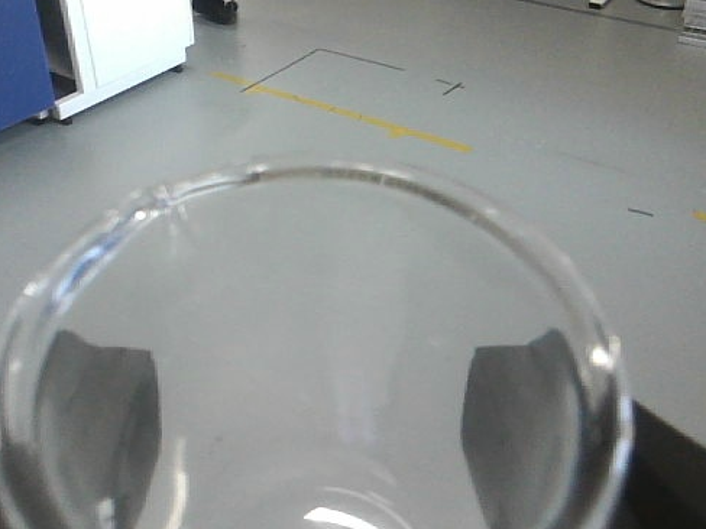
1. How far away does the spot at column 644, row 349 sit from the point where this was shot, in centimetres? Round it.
168 centimetres
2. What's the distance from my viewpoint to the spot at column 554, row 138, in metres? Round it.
2.46 metres
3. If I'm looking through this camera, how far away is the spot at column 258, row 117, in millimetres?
2516 millimetres
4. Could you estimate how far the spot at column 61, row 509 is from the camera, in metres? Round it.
0.09 metres
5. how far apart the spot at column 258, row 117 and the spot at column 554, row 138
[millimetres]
1030 millimetres
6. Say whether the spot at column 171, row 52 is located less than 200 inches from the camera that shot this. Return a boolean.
True
